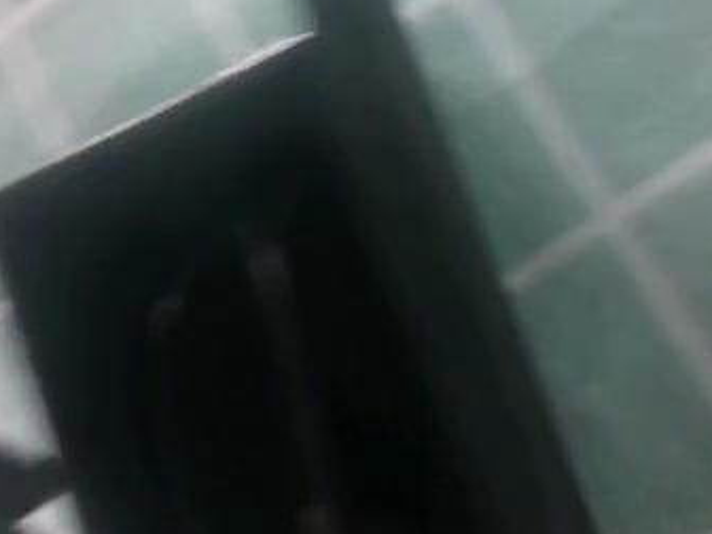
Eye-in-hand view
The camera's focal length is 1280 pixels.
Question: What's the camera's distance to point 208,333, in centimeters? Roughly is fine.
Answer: The camera is 20cm from point 208,333.

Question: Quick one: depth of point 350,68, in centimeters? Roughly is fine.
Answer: Roughly 18cm from the viewpoint.

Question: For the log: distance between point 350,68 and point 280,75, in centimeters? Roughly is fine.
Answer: Straight line: 1cm.

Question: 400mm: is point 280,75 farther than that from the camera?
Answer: Nope

